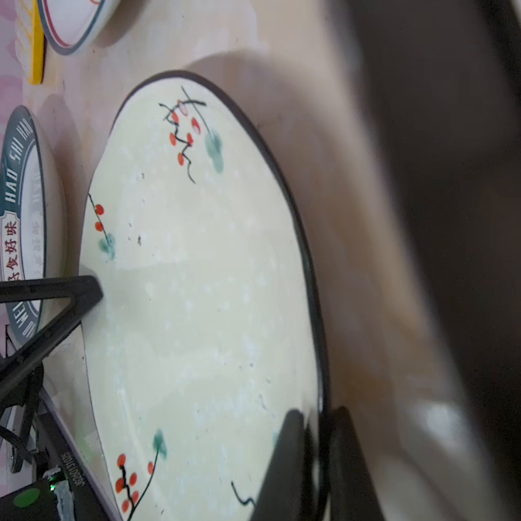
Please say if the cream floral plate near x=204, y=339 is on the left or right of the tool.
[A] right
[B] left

B

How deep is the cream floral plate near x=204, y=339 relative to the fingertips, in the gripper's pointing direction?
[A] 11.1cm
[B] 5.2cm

B

